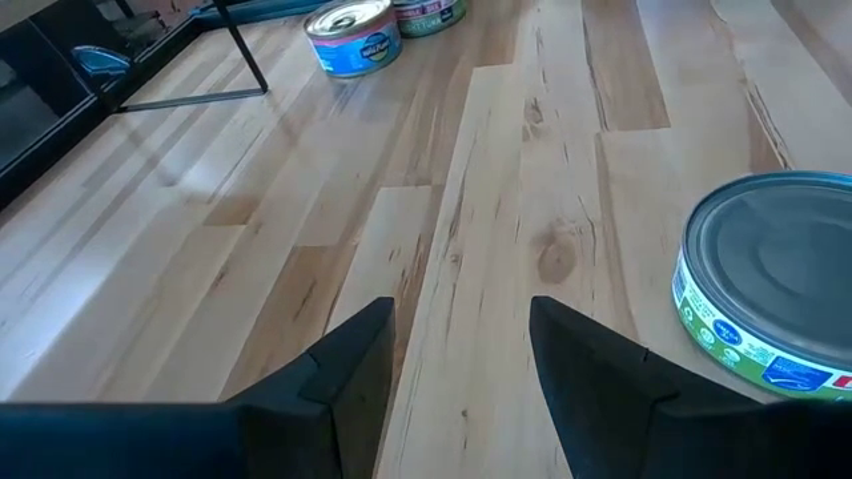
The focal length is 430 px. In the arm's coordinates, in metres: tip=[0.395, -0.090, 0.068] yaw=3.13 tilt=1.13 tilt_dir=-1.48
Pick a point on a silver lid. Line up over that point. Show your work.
Silver lid: at (767, 237)
Where the gripper would land: (500, 432)
Offset right in the picture: about 0.107 m
Offset up in the picture: about 0.048 m
Picture right, in the arm's axes = (cos(yaw), sin(yaw)) = (cos(3.13), sin(3.13)) = (-1.000, 0.012)
Picture up, in the arm's axes = (-sin(yaw), cos(yaw)) = (-0.012, -1.000)
Move = offset right * picture right + offset up * picture up = 0.107 * (-1.000, 0.012) + 0.048 * (-0.012, -1.000) = (-0.108, -0.047) m
New position = tip + move = (0.395, -0.090) + (-0.108, -0.047) = (0.287, -0.137) m
Distance to move = sqrt((-0.108)^2 + (-0.047)^2) = 0.118 m
Lined up before the move (within 0.02 m)? 0.118 >= 0.02, so no
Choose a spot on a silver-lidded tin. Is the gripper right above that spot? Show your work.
Silver-lidded tin: at (350, 28)
Where the gripper would land: (500, 432)
Offset right in the picture: about -0.084 m
Offset up in the picture: about 0.325 m
Picture right, in the arm's axes = (cos(yaw), sin(yaw)) = (cos(3.13), sin(3.13)) = (-1.000, 0.012)
Picture up, in the arm's axes = (-sin(yaw), cos(yaw)) = (-0.012, -1.000)
Move = offset right * picture right + offset up * picture up = -0.084 * (-1.000, 0.012) + 0.325 * (-0.012, -1.000) = (0.080, -0.326) m
New position = tip + move = (0.395, -0.090) + (0.080, -0.326) = (0.475, -0.416) m
Distance to move = sqrt(0.080^2 + (-0.326)^2) = 0.336 m
Lined up (within 0.02 m)? 0.336 >= 0.02, so no
